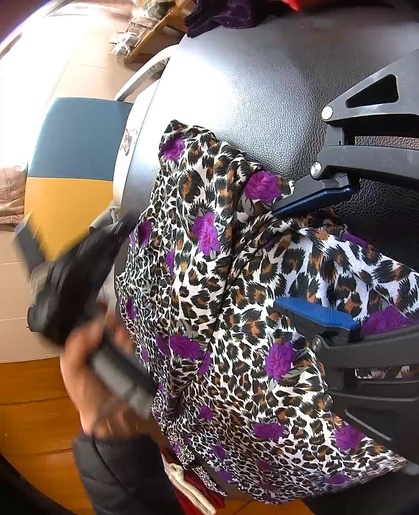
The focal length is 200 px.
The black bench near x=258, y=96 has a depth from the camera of 12.4 cm.
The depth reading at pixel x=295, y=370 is 11.1 cm.
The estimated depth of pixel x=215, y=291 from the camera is 14.9 cm.
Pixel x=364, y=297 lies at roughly 8.7 cm from the camera.
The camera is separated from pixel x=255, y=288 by 13.3 cm.
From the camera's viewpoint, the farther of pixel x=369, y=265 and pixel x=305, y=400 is pixel x=305, y=400.
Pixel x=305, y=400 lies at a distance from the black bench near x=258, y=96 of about 24.0 cm.
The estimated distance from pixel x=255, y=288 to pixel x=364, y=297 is 7.2 cm.
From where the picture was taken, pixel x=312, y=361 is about 10.7 cm away.
